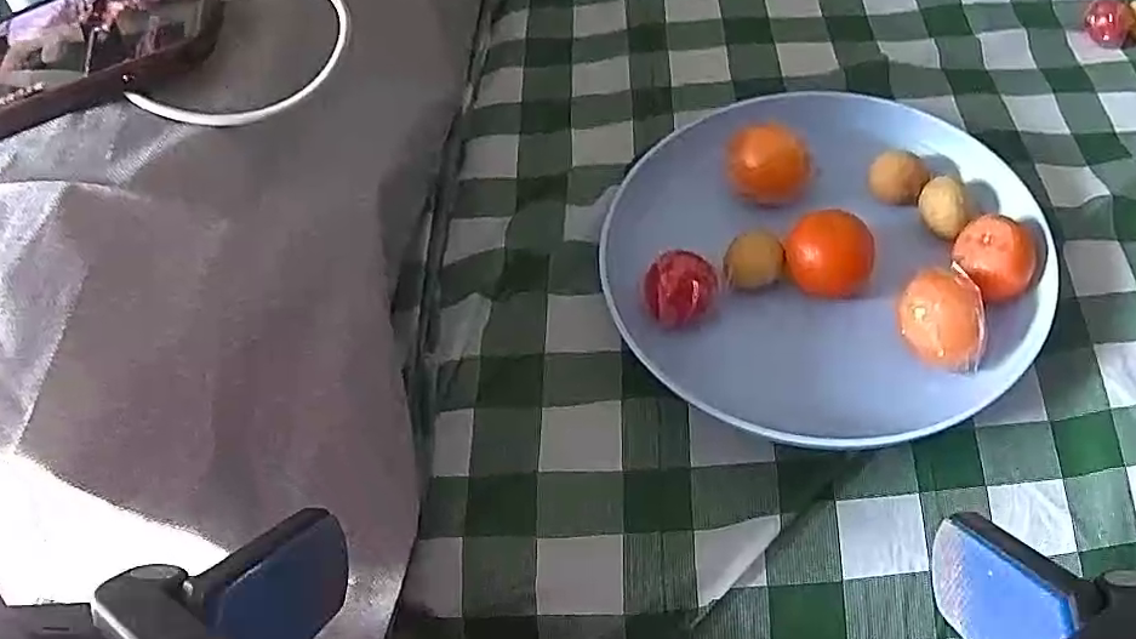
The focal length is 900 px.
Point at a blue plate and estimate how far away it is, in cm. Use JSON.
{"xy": [782, 364], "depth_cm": 36.3}
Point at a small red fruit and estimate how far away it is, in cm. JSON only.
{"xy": [681, 287], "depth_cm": 36.5}
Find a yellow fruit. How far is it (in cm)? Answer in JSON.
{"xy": [945, 200], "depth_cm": 38.5}
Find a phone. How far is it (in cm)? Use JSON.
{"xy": [96, 41], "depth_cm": 28.2}
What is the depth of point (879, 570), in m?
0.31
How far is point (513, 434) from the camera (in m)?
0.35
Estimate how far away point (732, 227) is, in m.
0.41
